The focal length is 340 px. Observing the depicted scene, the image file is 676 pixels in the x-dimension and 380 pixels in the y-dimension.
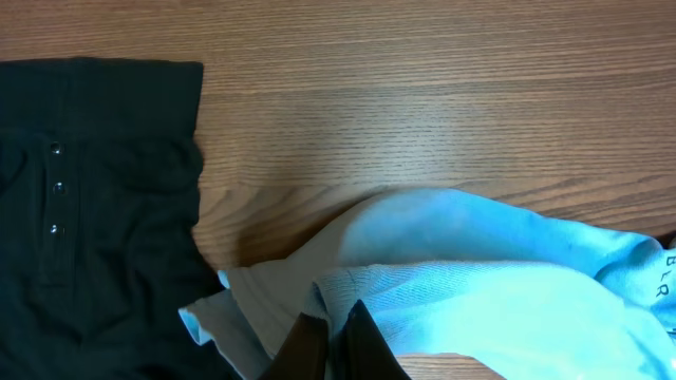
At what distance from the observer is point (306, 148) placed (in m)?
0.322

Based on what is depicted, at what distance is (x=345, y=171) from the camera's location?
322mm

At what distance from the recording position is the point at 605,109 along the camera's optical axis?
1.050ft

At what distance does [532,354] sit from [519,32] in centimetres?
29.4

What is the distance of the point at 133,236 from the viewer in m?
0.308

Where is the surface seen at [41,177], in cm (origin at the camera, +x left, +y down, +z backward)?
(27.5, -1.2, -31.3)

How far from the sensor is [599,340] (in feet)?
0.986

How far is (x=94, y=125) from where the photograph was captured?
0.313 m

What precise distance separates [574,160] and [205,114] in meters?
0.350

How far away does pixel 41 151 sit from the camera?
1.026 feet

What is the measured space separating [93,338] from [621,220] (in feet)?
1.641

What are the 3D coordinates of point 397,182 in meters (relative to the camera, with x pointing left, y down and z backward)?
(-0.055, -0.009, -0.322)

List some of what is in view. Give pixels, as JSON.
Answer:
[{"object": "blue cloth", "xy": [496, 285]}]

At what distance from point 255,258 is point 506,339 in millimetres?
235

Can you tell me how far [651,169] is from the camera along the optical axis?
32.2cm
